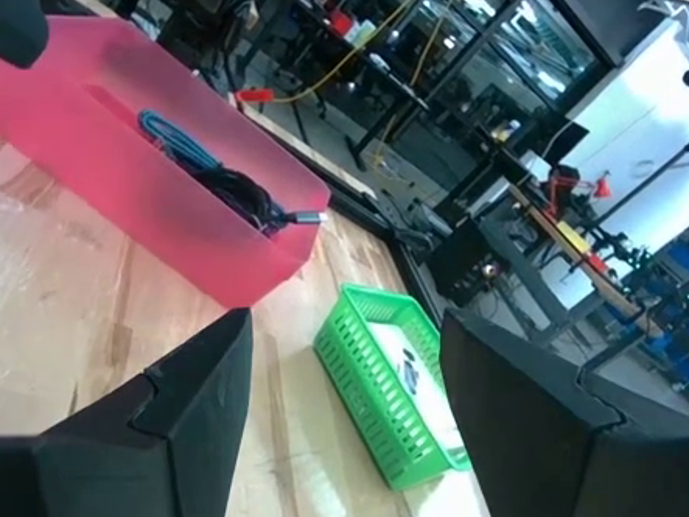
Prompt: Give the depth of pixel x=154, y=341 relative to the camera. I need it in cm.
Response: roughly 30 centimeters

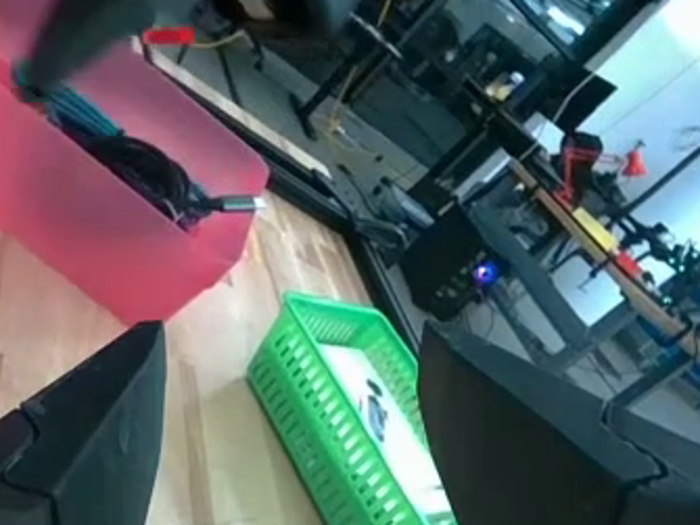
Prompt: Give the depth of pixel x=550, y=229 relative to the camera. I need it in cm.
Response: roughly 368 centimeters

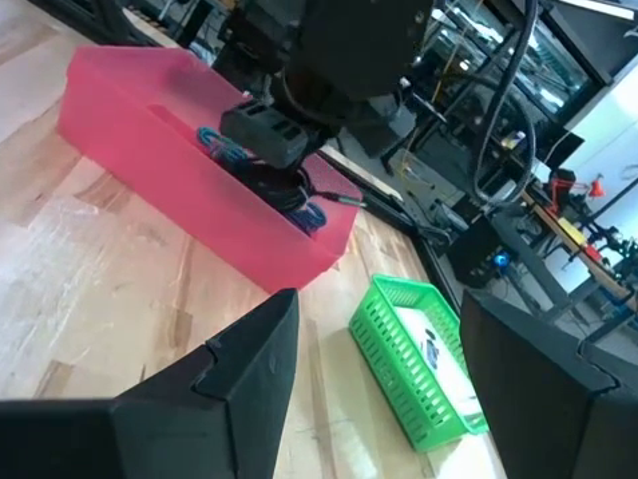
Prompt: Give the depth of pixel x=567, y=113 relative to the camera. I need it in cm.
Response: roughly 439 centimeters

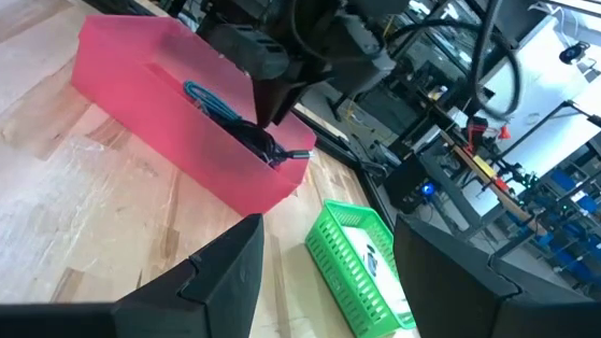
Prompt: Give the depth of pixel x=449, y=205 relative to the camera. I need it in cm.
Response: roughly 335 centimeters

